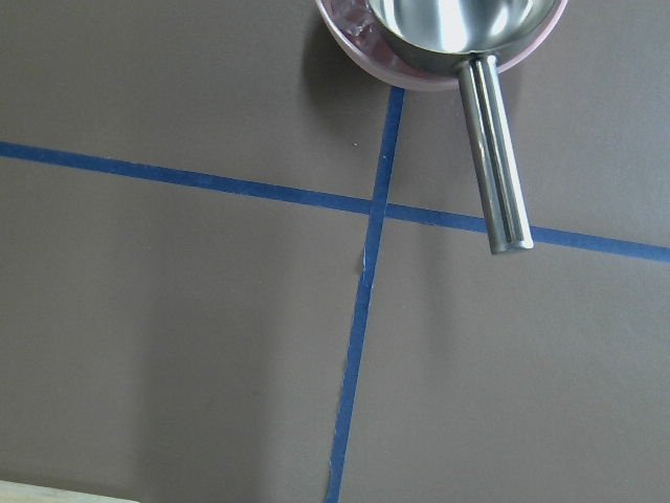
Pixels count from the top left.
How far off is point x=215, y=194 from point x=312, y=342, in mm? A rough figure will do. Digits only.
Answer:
122
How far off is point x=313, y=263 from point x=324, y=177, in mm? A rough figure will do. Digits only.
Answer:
60
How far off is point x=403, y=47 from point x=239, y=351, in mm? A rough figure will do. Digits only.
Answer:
220
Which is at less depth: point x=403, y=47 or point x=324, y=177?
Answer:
point x=403, y=47
